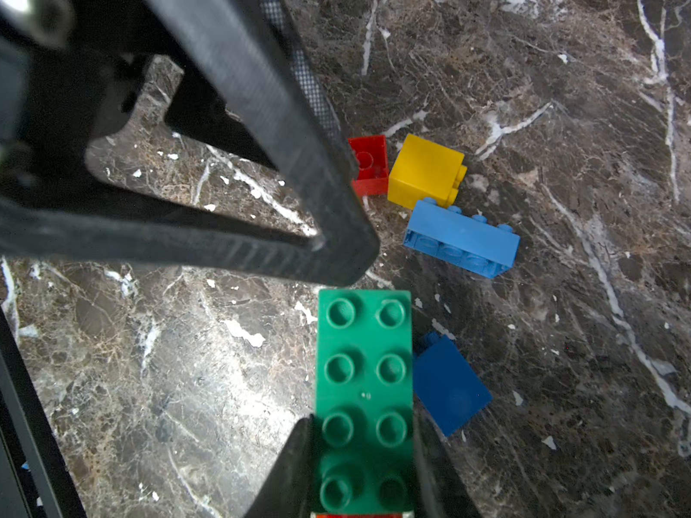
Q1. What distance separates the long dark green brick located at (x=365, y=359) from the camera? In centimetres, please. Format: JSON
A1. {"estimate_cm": 9.1}

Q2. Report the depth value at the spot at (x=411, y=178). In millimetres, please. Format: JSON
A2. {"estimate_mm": 180}

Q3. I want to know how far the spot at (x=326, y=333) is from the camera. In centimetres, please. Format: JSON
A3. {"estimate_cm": 9.3}

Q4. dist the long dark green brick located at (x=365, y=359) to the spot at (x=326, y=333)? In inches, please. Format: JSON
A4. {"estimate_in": 0.6}

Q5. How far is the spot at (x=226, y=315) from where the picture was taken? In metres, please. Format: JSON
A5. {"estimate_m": 0.206}

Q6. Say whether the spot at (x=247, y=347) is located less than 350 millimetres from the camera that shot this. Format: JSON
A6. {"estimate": true}

